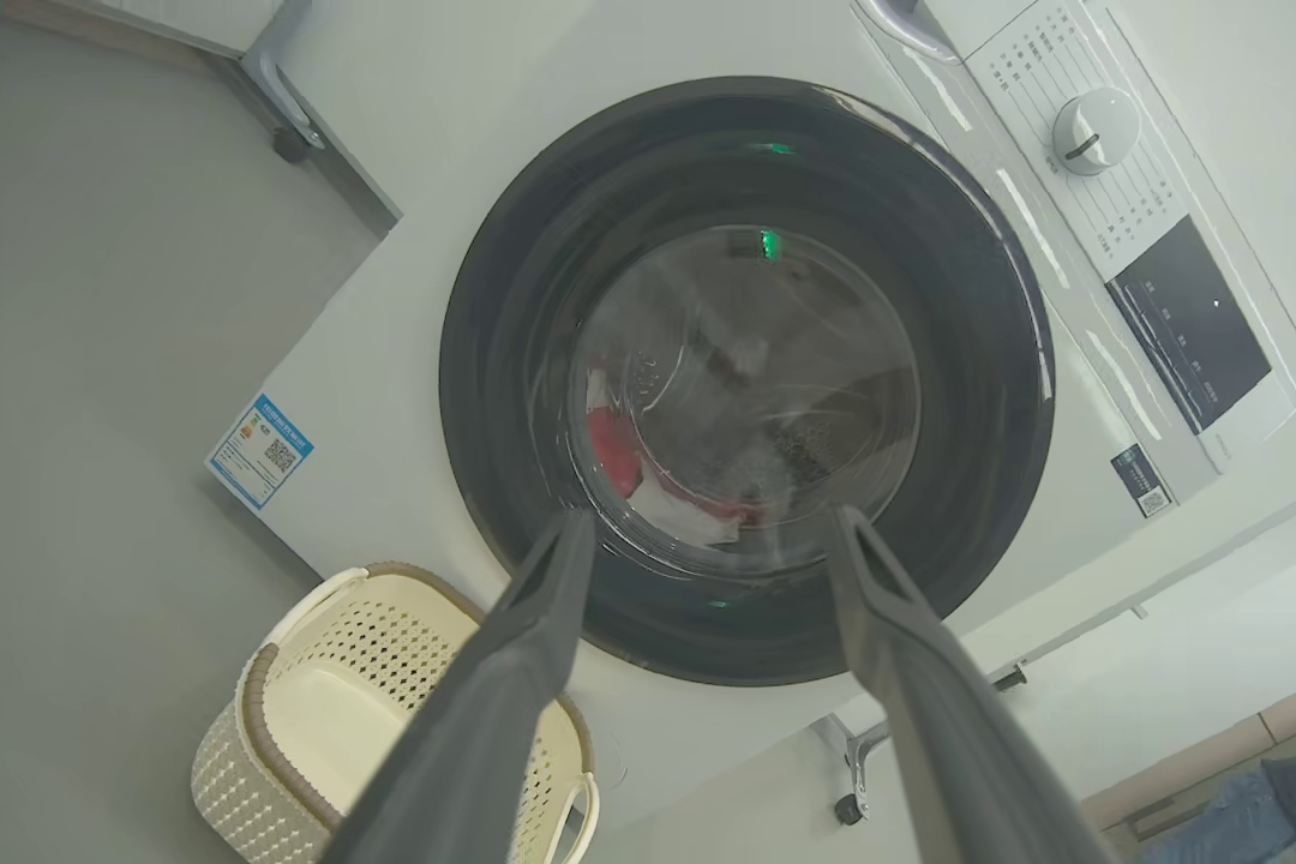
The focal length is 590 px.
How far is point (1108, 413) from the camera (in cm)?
42.5
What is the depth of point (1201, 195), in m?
0.385
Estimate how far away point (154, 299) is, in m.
0.574
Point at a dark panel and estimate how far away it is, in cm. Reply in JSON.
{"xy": [1188, 325], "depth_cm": 40.3}
